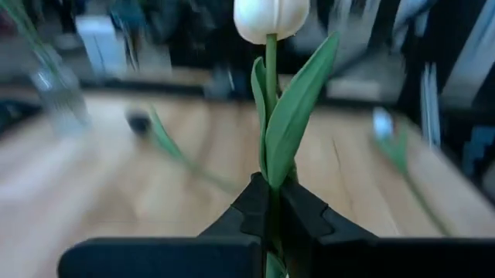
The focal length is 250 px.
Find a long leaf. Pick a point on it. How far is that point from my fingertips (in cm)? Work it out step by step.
Where the fingertips would meet: at (273, 185), depth ≈ 11.0 cm
Long leaf: at (289, 119), depth ≈ 9.2 cm
Ahead = object depth - fingertip depth = 9.2 - 11.0 = -1.8 cm
Right of the fingertips ≈ 0.4 cm
Down from the fingertips ≈ -2.7 cm
Straight-line distance = sqrt(ahead^2 + right^2 + down^2) = sqrt((-1.8)^2 + 0.4^2 + (-2.7)^2) = 3.3 cm
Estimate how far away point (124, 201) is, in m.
0.30
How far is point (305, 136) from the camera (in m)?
0.46
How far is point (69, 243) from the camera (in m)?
0.25
